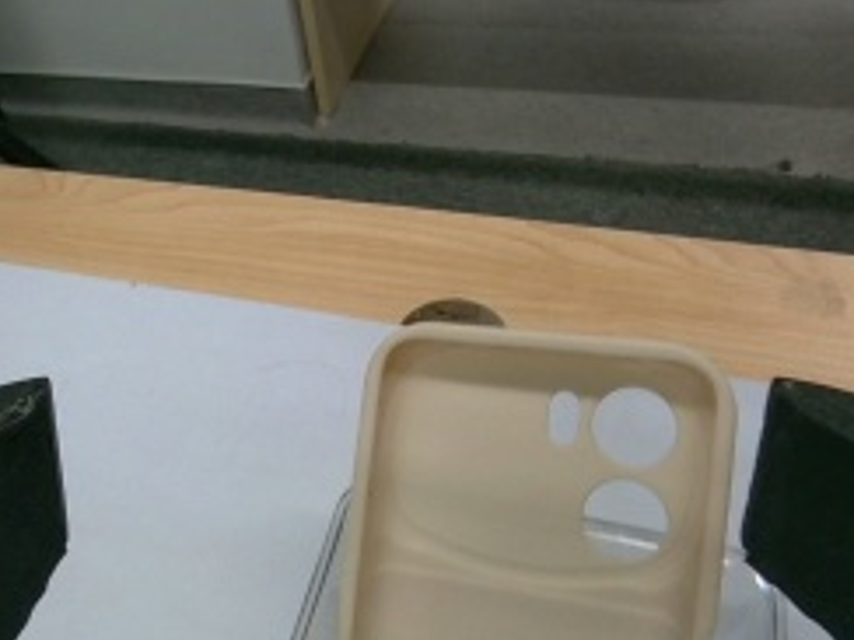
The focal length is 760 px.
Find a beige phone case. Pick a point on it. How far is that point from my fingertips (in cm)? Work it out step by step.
Where the fingertips would meet: pixel (394, 403), depth ~ 11.2 cm
Beige phone case: pixel (523, 638), depth ~ 17.2 cm
Forward = object depth - fingertip depth = 17.2 - 11.2 = 6.0 cm
Right of the fingertips ~ 3.4 cm
Down from the fingertips ~ 5.7 cm
Distance = sqrt(forward**2 + right**2 + down**2) = sqrt(6.0**2 + 3.4**2 + 5.7**2) = 8.9 cm
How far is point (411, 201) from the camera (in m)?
1.36
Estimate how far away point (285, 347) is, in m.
0.32
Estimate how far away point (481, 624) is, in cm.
17.5
